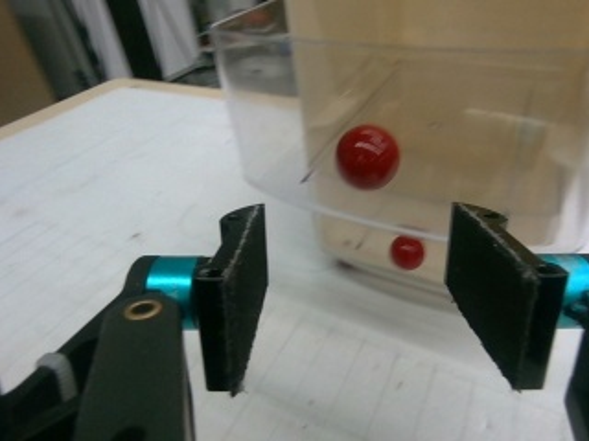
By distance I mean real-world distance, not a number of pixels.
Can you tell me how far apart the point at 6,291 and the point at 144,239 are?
0.09 m

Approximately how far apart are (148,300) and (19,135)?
0.55 meters

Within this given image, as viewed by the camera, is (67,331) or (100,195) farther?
(100,195)

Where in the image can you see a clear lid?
(442, 118)

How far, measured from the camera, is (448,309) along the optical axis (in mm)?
224

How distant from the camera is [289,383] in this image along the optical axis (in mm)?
202

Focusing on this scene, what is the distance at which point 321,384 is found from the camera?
19.8 centimetres

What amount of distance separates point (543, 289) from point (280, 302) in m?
0.19

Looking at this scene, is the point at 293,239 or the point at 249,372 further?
the point at 293,239

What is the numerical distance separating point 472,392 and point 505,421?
0.02 meters

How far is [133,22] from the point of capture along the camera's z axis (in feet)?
4.33

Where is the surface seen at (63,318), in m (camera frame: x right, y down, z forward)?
(-0.142, 0.061, 0.254)

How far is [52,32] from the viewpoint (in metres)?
1.78

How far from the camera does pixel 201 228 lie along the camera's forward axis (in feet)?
1.02

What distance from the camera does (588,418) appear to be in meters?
0.07

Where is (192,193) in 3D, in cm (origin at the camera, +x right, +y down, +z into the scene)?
(-8.7, -2.3, 35.1)

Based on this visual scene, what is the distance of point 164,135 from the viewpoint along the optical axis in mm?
453

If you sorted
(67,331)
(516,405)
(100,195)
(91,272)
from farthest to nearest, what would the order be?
(100,195), (91,272), (67,331), (516,405)
